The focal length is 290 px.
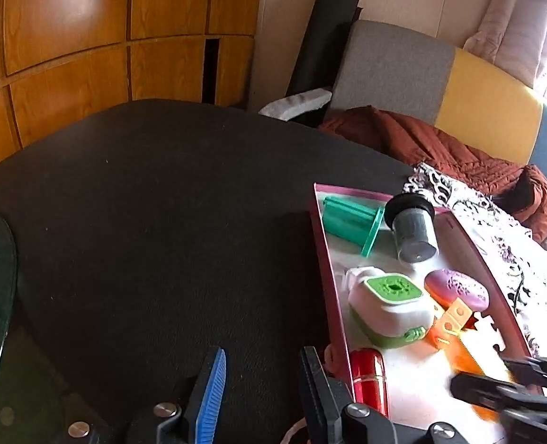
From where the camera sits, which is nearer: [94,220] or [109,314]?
[109,314]

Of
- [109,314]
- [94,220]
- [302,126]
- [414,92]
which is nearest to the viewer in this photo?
[109,314]

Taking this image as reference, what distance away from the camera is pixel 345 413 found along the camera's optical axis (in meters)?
0.067

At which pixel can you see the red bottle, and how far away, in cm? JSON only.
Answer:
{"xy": [369, 381], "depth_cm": 14.8}

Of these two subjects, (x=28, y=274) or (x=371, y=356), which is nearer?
(x=371, y=356)

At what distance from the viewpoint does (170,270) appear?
0.233 m

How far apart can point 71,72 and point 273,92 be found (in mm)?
1005

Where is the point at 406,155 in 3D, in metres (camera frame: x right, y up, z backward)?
(0.333, 0.180, -0.676)

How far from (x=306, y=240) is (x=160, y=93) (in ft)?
2.920

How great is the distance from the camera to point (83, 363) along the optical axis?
157 mm

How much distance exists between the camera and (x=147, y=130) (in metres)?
0.487

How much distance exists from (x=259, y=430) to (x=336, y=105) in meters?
1.062

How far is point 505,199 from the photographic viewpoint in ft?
1.979

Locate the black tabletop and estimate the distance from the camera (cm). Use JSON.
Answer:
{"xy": [148, 230], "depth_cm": 27.1}

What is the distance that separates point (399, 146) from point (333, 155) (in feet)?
1.108

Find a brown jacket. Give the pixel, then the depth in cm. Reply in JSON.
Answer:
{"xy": [432, 146], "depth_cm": 71.6}

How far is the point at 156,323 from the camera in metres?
0.191

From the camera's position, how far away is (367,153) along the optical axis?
1.656 feet

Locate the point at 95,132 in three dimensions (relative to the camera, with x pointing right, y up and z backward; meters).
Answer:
(-0.342, 0.194, -0.481)

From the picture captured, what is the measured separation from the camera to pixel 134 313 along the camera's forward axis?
19.6 centimetres
